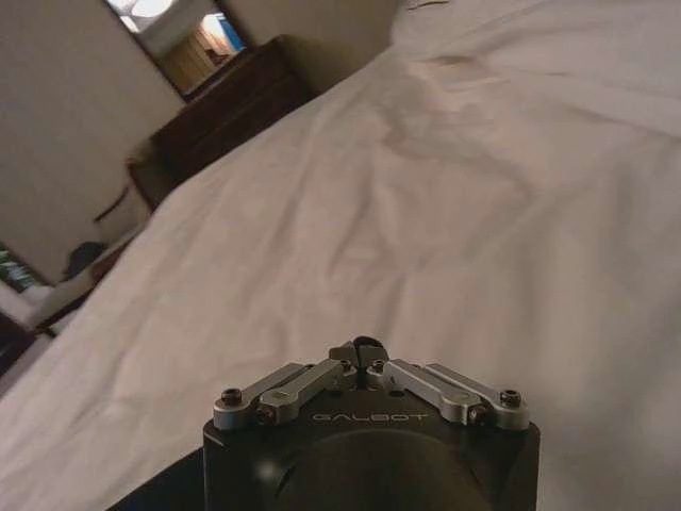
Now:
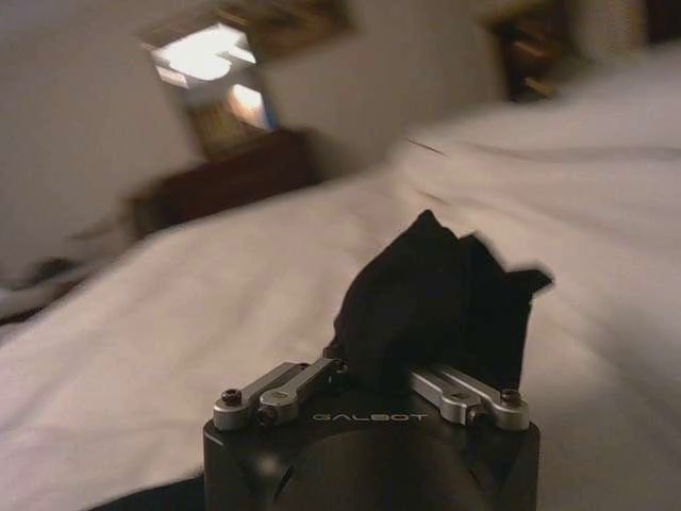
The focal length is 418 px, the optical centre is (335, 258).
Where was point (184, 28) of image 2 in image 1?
out of view
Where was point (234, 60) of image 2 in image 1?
out of view
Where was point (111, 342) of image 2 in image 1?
[164, 302]
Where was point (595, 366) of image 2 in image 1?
out of view
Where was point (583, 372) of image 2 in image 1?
out of view
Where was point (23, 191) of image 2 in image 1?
[35, 186]
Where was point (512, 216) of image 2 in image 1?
[585, 29]
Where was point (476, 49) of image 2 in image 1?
out of view
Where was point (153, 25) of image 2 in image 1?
out of view
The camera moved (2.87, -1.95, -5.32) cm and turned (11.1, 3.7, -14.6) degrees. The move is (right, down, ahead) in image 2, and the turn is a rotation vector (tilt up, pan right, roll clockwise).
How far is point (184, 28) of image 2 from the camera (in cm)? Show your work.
In image 1: out of view, so can't triangulate
Depth: about 307.9 cm
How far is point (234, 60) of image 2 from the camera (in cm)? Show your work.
In image 1: out of view, so can't triangulate
Depth: about 315.3 cm
